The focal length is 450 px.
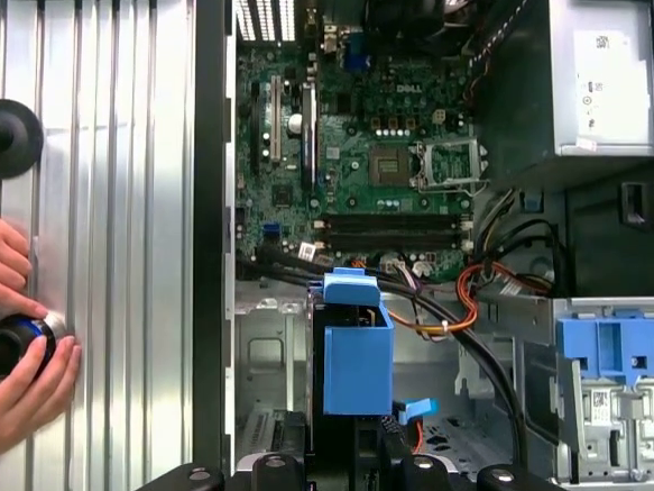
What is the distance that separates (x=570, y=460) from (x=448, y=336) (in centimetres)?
16.5

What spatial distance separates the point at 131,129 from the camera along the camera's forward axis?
46.7 cm

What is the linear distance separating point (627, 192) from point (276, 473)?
34.0cm

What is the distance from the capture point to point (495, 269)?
422 mm

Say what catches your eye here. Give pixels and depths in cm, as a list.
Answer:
- disk (358, 357): 12.6 cm

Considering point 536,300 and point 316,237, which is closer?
point 536,300

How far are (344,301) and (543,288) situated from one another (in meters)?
0.38

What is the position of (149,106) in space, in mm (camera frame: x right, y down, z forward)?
(-190, -149, 471)

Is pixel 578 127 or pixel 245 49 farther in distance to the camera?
pixel 245 49

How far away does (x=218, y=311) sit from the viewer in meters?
0.29

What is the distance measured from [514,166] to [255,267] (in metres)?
0.25

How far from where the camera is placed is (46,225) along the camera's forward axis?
456 mm

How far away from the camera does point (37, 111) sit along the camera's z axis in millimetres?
462

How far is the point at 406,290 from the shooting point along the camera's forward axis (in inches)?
15.43

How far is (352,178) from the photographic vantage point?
460 millimetres

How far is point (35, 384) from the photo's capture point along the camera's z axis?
40.0cm

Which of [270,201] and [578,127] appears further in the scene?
[270,201]

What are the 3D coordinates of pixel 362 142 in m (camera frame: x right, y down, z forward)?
(0.037, -0.107, 0.463)
